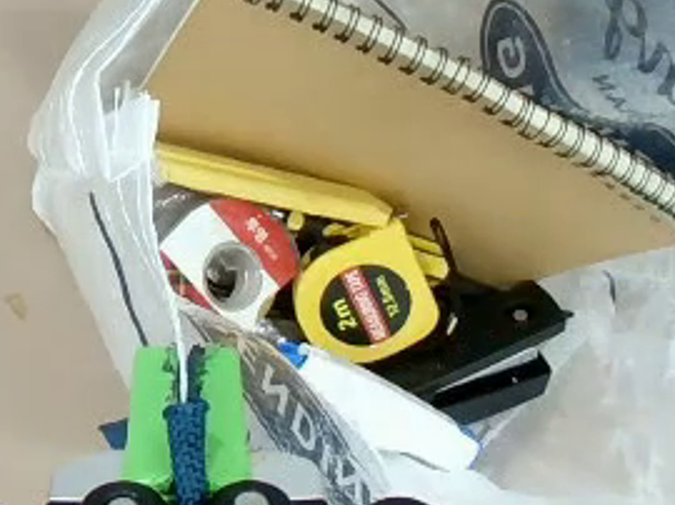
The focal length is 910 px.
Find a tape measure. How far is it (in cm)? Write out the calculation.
Location: (363, 298)
Opposite edges: (300, 328), (424, 273)
Size in the image = √((424 - 300)² + (328 - 273)²) = 136 px
Physical size ≈ 5.1 cm
Distance from the camera = focal length · physical size / size in the image = 910 · 5.1 / 136 = 34.1 cm
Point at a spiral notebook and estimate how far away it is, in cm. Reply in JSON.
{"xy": [491, 161], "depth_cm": 27.5}
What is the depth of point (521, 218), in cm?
30.2
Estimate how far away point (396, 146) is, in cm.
28.5
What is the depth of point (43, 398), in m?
0.392
